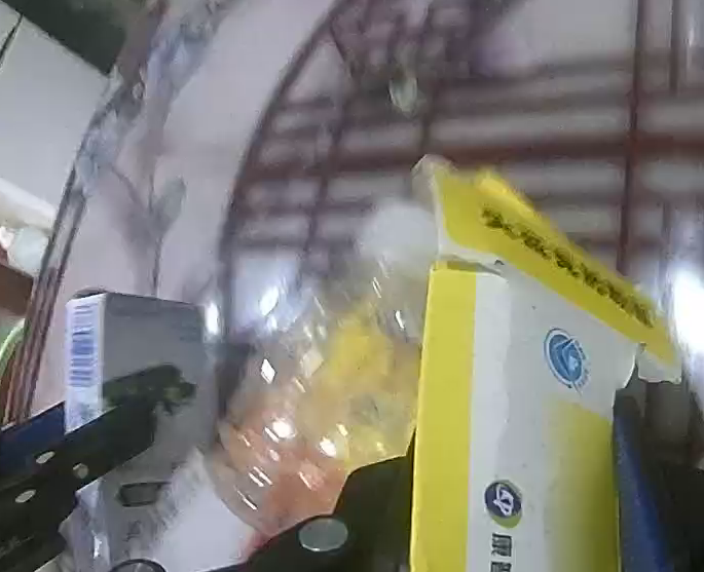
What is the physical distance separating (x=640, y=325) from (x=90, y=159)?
441mm

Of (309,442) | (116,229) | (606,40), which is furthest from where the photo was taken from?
(116,229)

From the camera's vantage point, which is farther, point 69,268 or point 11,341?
point 11,341

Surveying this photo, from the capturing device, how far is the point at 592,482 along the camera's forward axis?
9.8 centimetres

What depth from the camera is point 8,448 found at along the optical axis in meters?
0.225

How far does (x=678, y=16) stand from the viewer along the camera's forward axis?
0.205 metres

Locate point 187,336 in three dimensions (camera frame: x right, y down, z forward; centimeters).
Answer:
(-6.8, 2.0, 25.3)

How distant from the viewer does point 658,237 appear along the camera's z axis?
0.186m

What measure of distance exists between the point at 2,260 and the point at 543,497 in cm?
216.3

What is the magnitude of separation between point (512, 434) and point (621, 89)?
169mm

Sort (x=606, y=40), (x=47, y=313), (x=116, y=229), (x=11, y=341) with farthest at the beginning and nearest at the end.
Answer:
(x=11, y=341) → (x=47, y=313) → (x=116, y=229) → (x=606, y=40)

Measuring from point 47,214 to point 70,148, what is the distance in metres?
0.207

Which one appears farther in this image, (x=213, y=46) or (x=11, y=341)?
(x=11, y=341)

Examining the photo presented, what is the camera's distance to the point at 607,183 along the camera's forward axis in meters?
0.203

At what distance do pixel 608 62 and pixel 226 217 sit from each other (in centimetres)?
20.0

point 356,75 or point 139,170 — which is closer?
point 356,75

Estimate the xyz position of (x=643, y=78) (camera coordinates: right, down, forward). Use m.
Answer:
(0.105, -0.078, 0.206)

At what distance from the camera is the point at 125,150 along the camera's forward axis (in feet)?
1.395

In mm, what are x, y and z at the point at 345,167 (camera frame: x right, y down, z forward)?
(-4, -52, 281)

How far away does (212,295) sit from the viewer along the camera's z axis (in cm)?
31.0

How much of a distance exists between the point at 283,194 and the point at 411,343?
0.140 metres

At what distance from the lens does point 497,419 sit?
0.092 meters

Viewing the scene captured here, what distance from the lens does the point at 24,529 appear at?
0.156 meters
